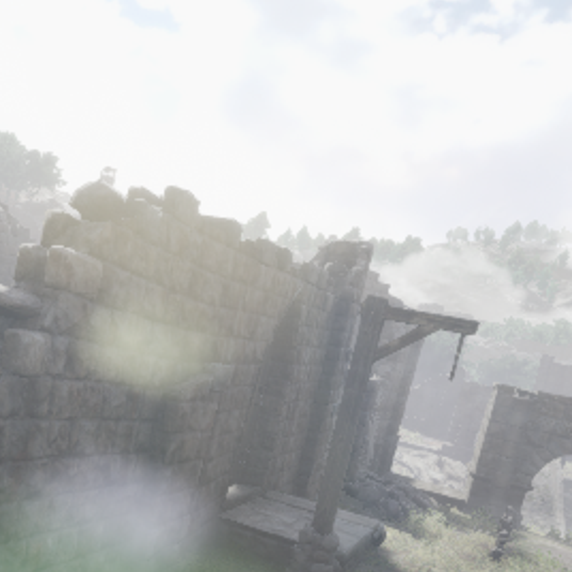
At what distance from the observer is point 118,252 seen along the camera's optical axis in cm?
721

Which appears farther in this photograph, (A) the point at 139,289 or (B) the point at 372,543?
(B) the point at 372,543

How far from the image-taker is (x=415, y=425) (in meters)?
70.3

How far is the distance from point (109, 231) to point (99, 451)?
8.03 ft

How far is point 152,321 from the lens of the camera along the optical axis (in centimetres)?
814

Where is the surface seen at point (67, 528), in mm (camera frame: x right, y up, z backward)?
(-2378, -2642, -6896)

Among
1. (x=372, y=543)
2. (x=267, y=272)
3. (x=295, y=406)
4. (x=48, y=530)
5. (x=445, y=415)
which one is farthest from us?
(x=445, y=415)

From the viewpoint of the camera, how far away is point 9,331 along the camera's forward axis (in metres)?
5.73

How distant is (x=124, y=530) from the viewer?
828 centimetres

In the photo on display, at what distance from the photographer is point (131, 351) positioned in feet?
25.4

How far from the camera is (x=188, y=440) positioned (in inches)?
362

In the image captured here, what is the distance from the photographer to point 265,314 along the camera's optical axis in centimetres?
1215

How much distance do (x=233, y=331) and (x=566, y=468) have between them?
2603 inches

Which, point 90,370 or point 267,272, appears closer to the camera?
point 90,370

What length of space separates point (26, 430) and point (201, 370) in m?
3.95

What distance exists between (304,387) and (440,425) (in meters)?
57.6

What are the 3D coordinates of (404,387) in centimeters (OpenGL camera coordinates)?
(497, -465, -3155)

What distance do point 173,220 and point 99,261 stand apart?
1655 millimetres

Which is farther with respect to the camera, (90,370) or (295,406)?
(295,406)

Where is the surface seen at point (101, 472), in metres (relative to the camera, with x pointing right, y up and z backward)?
(-2.12, -2.15, -7.46)

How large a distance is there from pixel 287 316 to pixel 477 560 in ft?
25.7

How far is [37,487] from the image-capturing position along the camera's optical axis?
625 cm

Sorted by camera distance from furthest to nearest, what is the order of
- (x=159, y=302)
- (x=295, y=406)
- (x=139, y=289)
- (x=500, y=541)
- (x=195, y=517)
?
(x=500, y=541)
(x=295, y=406)
(x=195, y=517)
(x=159, y=302)
(x=139, y=289)
